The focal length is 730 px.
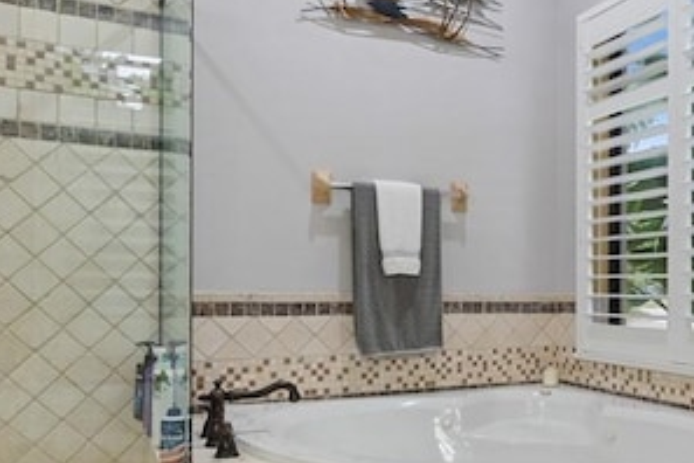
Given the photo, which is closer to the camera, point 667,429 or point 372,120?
point 667,429

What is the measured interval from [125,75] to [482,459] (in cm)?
176

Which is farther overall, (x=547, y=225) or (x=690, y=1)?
(x=547, y=225)

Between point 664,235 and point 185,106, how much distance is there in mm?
1670

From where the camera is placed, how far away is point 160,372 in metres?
2.17

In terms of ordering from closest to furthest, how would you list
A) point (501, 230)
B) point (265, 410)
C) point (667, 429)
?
point (667, 429)
point (265, 410)
point (501, 230)

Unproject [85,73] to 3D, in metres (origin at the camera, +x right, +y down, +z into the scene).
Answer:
(-0.74, -0.45, 2.41)

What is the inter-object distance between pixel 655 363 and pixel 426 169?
48.4 inches

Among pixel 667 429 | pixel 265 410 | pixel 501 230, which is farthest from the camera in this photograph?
pixel 501 230

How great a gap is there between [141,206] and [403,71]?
1262 millimetres

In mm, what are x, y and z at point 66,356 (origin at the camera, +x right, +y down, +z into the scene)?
(-762, 361, 2235)

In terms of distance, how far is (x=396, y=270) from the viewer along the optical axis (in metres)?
2.84

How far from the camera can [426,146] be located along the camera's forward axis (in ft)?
10.2

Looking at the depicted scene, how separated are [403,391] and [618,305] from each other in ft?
3.07

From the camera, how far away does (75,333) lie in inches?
88.2

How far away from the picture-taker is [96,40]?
2.45 metres

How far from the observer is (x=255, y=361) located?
110 inches

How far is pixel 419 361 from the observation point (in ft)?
9.70

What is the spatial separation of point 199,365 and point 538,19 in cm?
207

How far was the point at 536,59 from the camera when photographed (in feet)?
10.8

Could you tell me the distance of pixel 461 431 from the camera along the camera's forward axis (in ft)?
8.96

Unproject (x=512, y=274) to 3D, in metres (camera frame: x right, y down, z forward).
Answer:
(0.73, 0.19, 3.14)

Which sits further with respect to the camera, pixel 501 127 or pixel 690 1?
pixel 501 127
